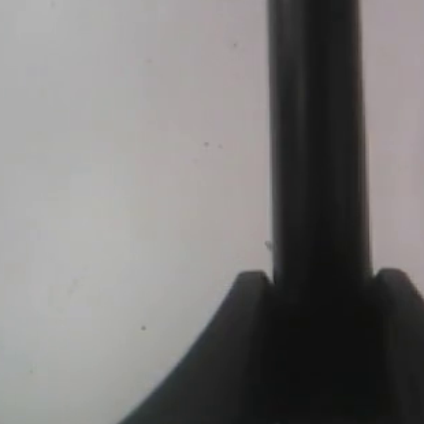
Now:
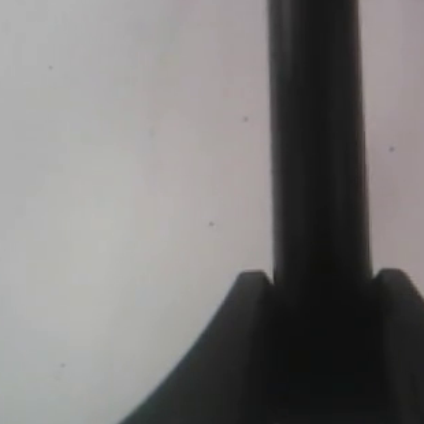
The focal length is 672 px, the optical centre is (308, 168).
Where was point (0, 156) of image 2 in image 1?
[18, 93]
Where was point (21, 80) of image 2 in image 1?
[35, 21]
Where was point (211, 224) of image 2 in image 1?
[212, 150]
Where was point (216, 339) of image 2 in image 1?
on the gripper
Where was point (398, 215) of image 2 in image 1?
[380, 134]
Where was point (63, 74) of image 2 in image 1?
[74, 15]
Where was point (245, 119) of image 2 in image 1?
[240, 51]
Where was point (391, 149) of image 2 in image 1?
[373, 74]
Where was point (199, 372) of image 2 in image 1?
on the gripper
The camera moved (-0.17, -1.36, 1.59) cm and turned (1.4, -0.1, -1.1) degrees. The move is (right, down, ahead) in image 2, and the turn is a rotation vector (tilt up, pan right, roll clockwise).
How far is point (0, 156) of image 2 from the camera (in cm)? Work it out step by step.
In image 1: (18, 93)
Lens distortion: small
Without the rotation = (18, 93) rotated by (-1.4, 0.1, 1.1) degrees = (21, 104)
Disparity in y = 104 - 156 = -52 px
Pixels from centre = 104 - 168 = -64 px
Depth = (focal length * move down - pixels from centre * move ahead) / disparity = (672 * (-1.36) - (-64) * 1.59) / (-52) = (-913.92 - (-101.76)) / (-52) = -812.16 / (-52) = 15.6 cm
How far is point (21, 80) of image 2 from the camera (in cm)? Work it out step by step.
In image 1: (35, 21)
Lens distortion: small
Without the rotation = (35, 21) rotated by (-1.4, 0.1, 1.1) degrees = (40, 33)
Disparity in y = 33 - 80 = -47 px
Pixels from centre = 33 - 168 = -135 px
Depth = (focal length * move down - pixels from centre * move ahead) / disparity = (672 * (-1.36) - (-135) * 1.59) / (-47) = (-913.92 - (-214.65)) / (-47) = -699.27 / (-47) = 14.9 cm
